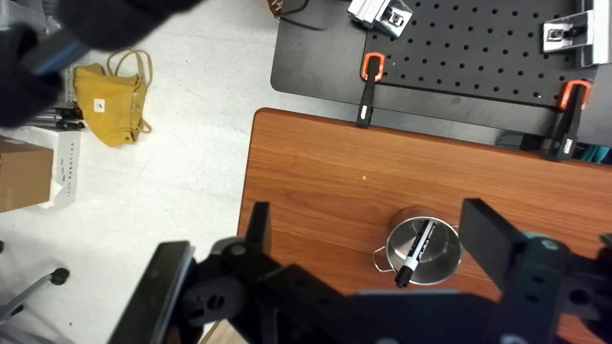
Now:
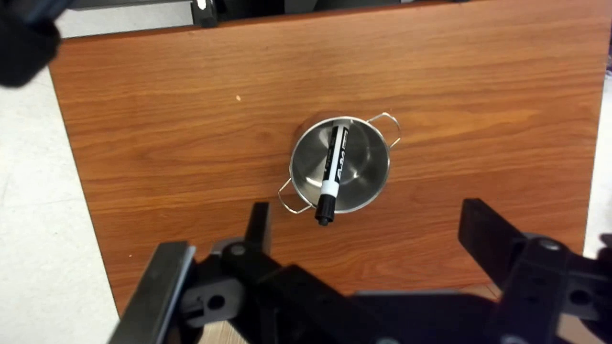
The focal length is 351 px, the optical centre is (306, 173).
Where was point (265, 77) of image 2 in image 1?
[387, 169]
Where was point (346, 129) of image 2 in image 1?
[435, 224]
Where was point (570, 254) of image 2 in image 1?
on the gripper
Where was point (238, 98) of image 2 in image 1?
[364, 178]
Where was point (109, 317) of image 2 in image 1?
hidden
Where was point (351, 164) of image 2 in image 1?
[430, 250]
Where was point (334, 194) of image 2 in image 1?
[413, 268]
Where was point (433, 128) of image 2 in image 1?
hidden
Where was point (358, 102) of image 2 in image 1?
[450, 207]
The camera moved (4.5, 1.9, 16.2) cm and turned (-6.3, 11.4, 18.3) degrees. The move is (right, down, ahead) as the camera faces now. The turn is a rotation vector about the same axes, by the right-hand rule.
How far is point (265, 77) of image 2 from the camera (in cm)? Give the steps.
Same point in image 1: (387, 169)
Lens distortion: small
Without the rotation = (387, 169) rotated by (6.3, -11.4, -18.3) degrees = (306, 117)
Parallax in x = 306 - 265 = 41 px
Pixels from centre = 306 - 306 = 0 px
Depth = (focal length * move right - pixels from centre * move ahead) / parallax = (351 * 4.5 - 0 * 16.2) / 41 = (1579.5 - 0) / 41 = 1579.5 / 41 = 38.5 cm
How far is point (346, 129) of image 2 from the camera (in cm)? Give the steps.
Same point in image 1: (435, 224)
Lens distortion: small
Without the rotation = (435, 224) rotated by (6.3, -11.4, -18.3) degrees = (364, 154)
Parallax in y = 154 - 129 = 25 px
Pixels from centre = 154 - 173 = -19 px
Depth = (focal length * move down - pixels from centre * move ahead) / parallax = (351 * 1.9 - (-19) * 16.2) / 25 = (666.9 - (-307.8)) / 25 = 974.7 / 25 = 39.0 cm
